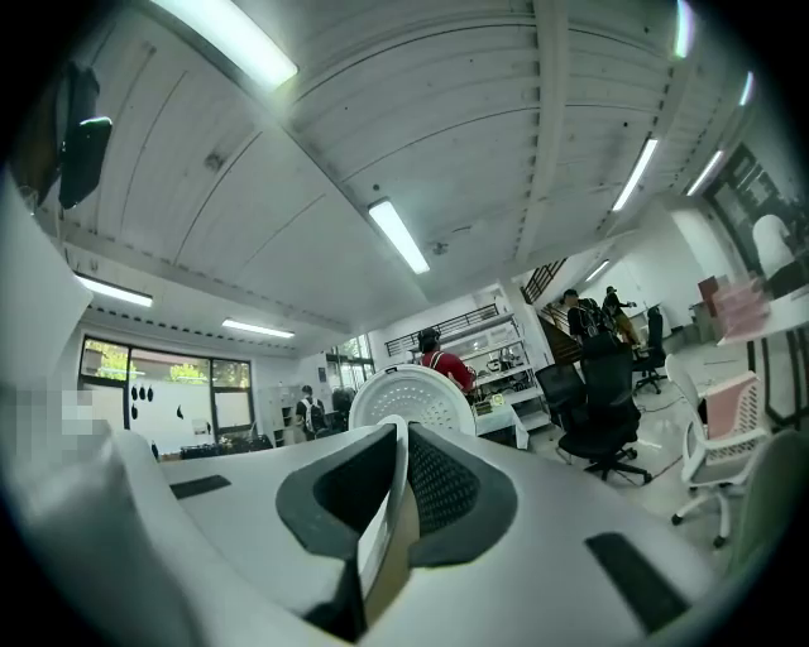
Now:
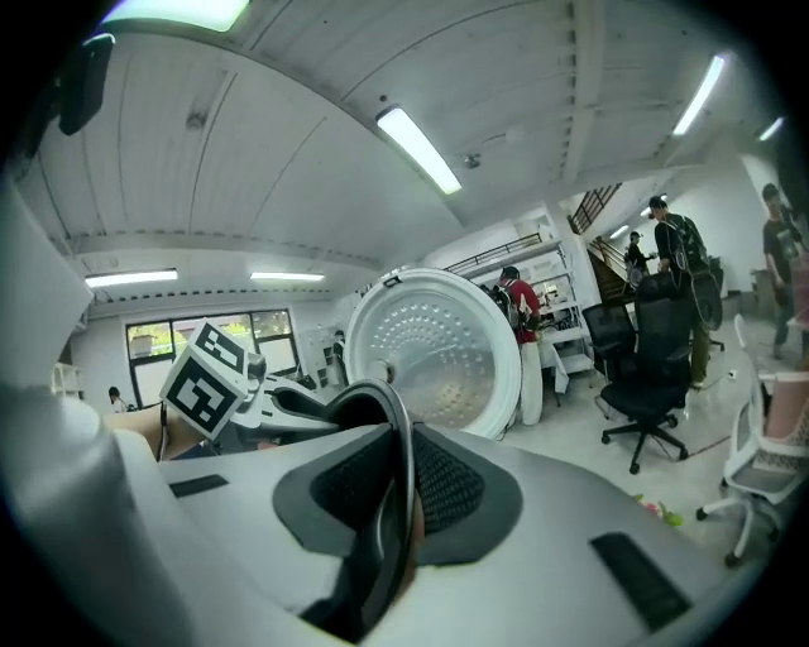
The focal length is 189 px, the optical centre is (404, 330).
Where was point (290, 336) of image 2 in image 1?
[248, 391]
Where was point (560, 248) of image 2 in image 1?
[513, 319]
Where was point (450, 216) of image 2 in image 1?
[418, 292]
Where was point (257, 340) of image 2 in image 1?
[214, 389]
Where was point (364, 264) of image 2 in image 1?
[334, 327]
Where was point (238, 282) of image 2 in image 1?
[207, 325]
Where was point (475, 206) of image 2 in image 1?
[440, 284]
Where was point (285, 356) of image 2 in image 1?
[239, 412]
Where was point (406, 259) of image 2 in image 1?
[374, 326]
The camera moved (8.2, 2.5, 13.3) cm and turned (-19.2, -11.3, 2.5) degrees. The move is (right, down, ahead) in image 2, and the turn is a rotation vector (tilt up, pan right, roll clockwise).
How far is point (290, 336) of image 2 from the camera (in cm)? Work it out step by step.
Match in image 1: (248, 391)
Lens distortion: too large to triangulate
Depth ~ 421.5 cm
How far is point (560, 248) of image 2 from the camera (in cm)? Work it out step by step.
Match in image 1: (513, 319)
Lens distortion: too large to triangulate
Depth ~ 226.2 cm
